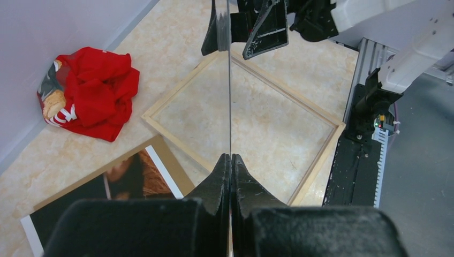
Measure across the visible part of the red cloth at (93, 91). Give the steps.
Real size ≈ 22.1 cm
Edges: (86, 135), (100, 49)
Size in pixels = √((100 − 86)² + (135 − 49)²) = 87 px
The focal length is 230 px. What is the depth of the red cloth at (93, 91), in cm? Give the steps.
Depth = focal length × real size ÷ size in pixels = 230 × 22.1 ÷ 87 = 58.4 cm
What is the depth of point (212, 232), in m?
0.048
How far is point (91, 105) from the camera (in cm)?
51.4
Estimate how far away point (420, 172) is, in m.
0.606
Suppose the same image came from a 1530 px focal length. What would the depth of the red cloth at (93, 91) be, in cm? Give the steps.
Depth = focal length × real size ÷ size in pixels = 1530 × 22.1 ÷ 87 = 388.7 cm
